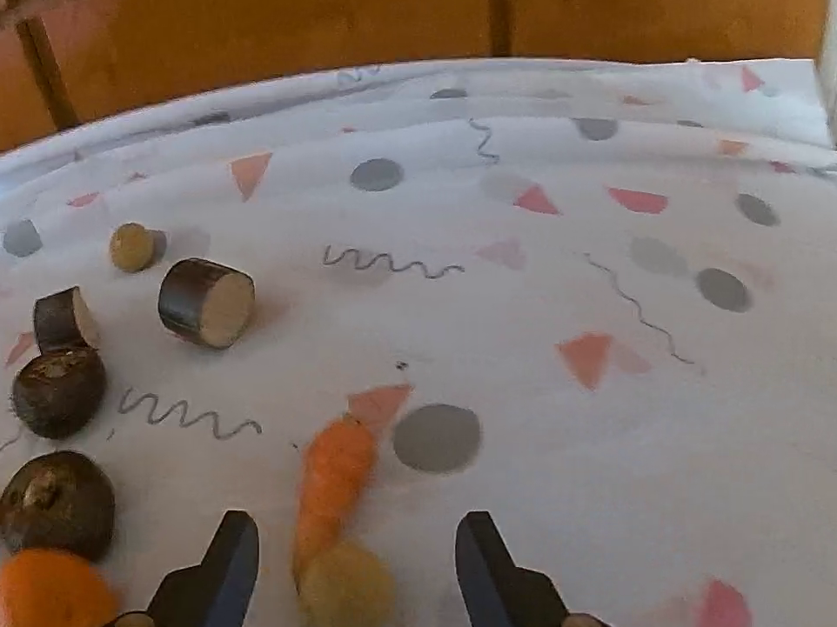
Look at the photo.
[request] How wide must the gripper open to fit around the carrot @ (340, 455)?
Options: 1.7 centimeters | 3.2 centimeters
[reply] 1.7 centimeters
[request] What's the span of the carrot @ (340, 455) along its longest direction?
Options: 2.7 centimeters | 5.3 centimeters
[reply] 5.3 centimeters
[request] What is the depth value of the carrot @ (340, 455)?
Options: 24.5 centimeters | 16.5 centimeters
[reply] 16.5 centimeters
